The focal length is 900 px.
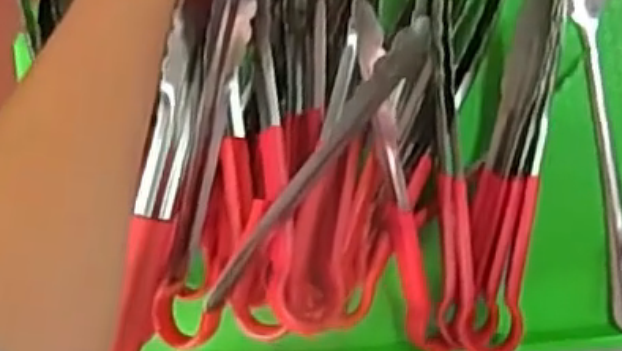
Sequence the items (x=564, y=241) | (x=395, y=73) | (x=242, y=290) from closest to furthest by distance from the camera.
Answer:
(x=395, y=73) → (x=242, y=290) → (x=564, y=241)

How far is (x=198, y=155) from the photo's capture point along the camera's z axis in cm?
50.1

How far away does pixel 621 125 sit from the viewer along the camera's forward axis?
1.835 ft

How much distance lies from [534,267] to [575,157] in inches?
2.95

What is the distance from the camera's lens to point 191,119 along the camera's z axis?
0.494 metres

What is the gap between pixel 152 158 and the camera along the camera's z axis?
0.486 m

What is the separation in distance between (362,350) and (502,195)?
13.5 cm

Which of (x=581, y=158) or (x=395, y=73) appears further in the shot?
(x=581, y=158)

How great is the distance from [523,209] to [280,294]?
5.86 inches

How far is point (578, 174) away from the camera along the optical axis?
562mm

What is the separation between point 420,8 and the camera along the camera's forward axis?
503 mm

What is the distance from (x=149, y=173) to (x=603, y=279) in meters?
0.289

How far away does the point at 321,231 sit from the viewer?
1.673 feet

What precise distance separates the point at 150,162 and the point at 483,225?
0.202m

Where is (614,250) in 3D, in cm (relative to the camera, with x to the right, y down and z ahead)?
(19.0, 4.7, 56.6)

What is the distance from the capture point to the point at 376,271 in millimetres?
533

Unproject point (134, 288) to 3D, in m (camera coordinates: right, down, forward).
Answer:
(-0.093, 0.059, 0.481)

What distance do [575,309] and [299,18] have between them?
251 mm

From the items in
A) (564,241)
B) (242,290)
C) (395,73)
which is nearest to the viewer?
(395,73)

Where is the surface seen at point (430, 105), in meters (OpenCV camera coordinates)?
(0.070, -0.041, 0.529)

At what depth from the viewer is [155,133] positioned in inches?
19.16

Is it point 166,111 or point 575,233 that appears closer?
point 166,111
